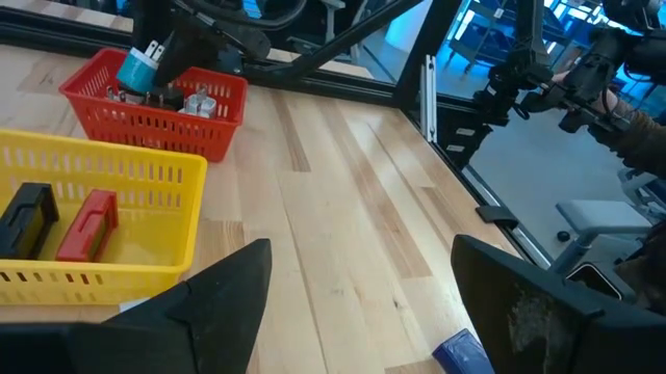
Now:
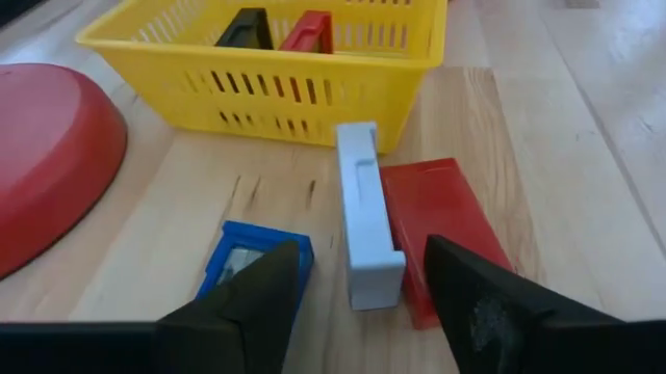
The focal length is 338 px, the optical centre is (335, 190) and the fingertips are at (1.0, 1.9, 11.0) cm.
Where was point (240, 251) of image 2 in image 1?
out of view
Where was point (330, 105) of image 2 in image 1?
[114, 285]
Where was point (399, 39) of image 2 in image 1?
[174, 202]
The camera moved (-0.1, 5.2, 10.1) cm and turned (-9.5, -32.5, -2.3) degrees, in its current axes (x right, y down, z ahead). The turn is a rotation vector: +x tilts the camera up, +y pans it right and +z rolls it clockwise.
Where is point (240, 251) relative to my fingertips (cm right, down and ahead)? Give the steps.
In image 1: out of view, so can't triangulate
Depth by eye ≈ 12.3 cm
Right of the camera = (x − centre x) × depth ÷ focal length = (240 − 335) × 12.3 ÷ 338 = -3.5 cm
Down from the camera = (y − centre y) × depth ÷ focal length = (251 − 190) × 12.3 ÷ 338 = 2.2 cm
From the fingertips = (right, down, depth) − fingertips = (-3.5, 2.2, 12.3) − (1.0, 1.9, 11.0) = (-4.5, 0.3, 1.3) cm
Between the fingers? maybe
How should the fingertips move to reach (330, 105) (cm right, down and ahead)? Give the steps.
In image 1: (114, 285)
Lens distortion: small
Corrected for the turn = (114, 285) rotated by (9.5, 32.5, 2.3) degrees = (332, 211)
Shift in y = 211 − 105 = 106 px
Pixels from centre = 211 − 190 = 21 px
Depth = (focal length × move down − pixels from centre × move ahead) ÷ shift = (338 × 5.2 − 21 × 10.1) ÷ 106 = (1757.6 − 212.1) ÷ 106 = 1545.5 ÷ 106 = 14.6 cm
Right of the camera = (x − centre x) × depth ÷ focal length = (330 − 335) × 14.6 ÷ 338 = -0.2 cm
Down from the camera = (y − centre y) × depth ÷ focal length = (105 − 190) × 14.6 ÷ 338 = -3.7 cm
From the fingertips = (right, down, depth) − fingertips = (-0.2, -3.7, 14.6) − (1.0, 1.9, 11.0) = (-1.2, -5.6, 3.6) cm
Between the fingers? no
